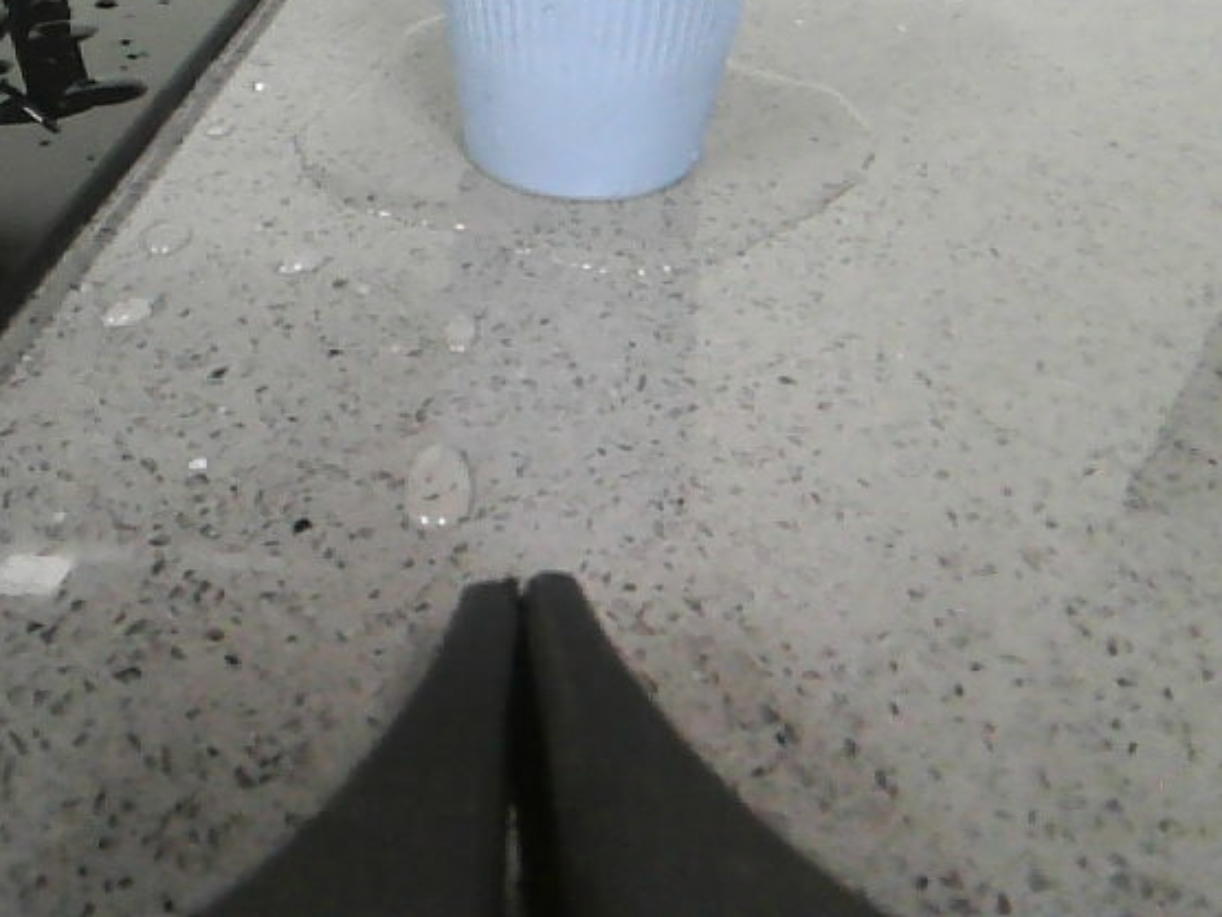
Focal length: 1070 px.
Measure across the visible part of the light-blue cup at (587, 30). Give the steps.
Actual size ≈ 6.0 cm
Opposite edges: (451, 30), (735, 30)
Size in the image = 735 − 451 = 284 px
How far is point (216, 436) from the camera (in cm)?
17.9
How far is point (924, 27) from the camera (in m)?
0.339
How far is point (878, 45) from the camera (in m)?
0.326
